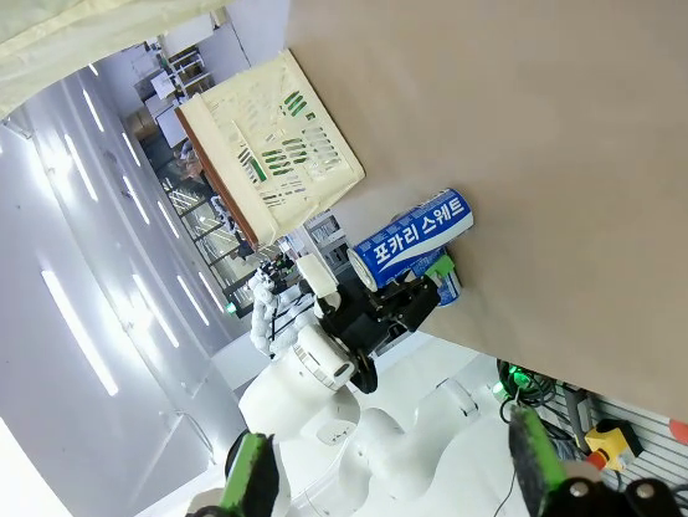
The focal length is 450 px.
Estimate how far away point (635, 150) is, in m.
0.238
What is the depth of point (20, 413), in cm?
176.6
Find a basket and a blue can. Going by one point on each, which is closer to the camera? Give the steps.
Basket: pixel (275, 154), depth: about 63.3 cm
Blue can: pixel (435, 223), depth: about 45.7 cm
Compare the depths: 45.7 < 63.3
Closer to the camera: blue can
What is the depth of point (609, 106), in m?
0.235
